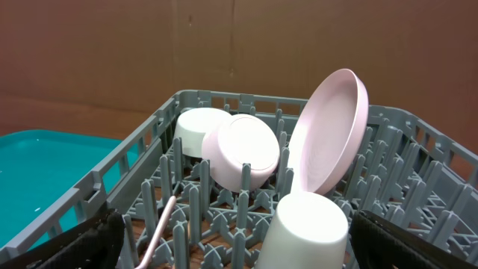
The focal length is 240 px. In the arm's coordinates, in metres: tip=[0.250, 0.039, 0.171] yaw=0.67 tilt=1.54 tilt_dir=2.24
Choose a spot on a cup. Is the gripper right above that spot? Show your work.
Cup: pixel (310, 227)
Spot straight below the gripper: below the image
Gap right in the image ≈ 0.060 m
Gap up in the image ≈ 0.063 m
Image right, in the arm's axes = (cos(yaw), sin(yaw)) = (cos(0.67), sin(0.67)) = (0.784, 0.621)
Image up, in the arm's axes = (-sin(yaw), cos(yaw)) = (-0.621, 0.784)
Move = gap right × image right + gap up × image up = 0.060 × (0.784, 0.621) + 0.063 × (-0.621, 0.784) = (0.008, 0.087) m
Target = tip + move = (0.250, 0.039) + (0.008, 0.087) = (0.258, 0.126) m
Length of the move = √(0.008² + 0.087²) = 0.087 m
Lined up (within 0.02 m)? 0.087 ≥ 0.02, so no
